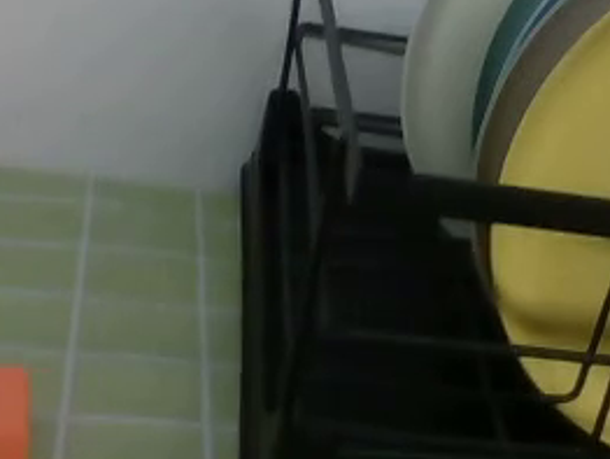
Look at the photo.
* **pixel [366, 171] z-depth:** 16 inches
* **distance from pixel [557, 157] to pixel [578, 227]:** 4 inches
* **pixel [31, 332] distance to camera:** 22 inches
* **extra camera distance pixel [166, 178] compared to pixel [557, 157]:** 8 inches
